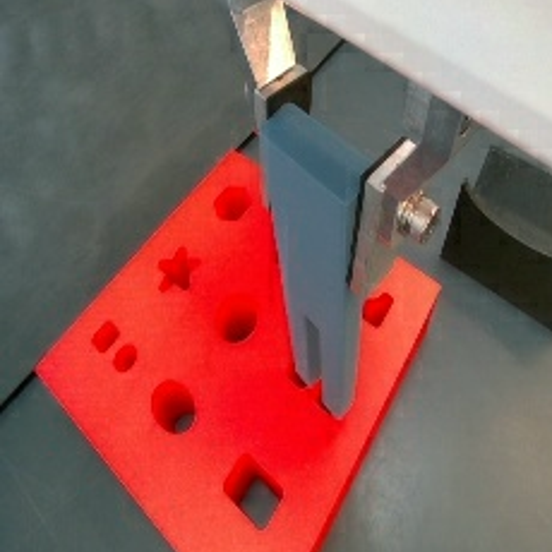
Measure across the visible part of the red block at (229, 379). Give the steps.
Physical span ≈ 22.9 cm
Opposite edges: (102, 296), (359, 464)
Span in pixels = sqrt((359 - 102)^2 + (464 - 296)^2) = 307 px
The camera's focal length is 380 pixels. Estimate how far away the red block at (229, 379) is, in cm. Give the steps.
Distance = focal length * physical span / span in pixels = 380 * 22.9 / 307 = 28.3 cm
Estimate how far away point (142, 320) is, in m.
0.299
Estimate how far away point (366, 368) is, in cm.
27.2
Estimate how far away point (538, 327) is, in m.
0.333
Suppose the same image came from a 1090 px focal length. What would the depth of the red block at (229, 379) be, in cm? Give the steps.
Distance = focal length * physical span / span in pixels = 1090 * 22.9 / 307 = 81.3 cm
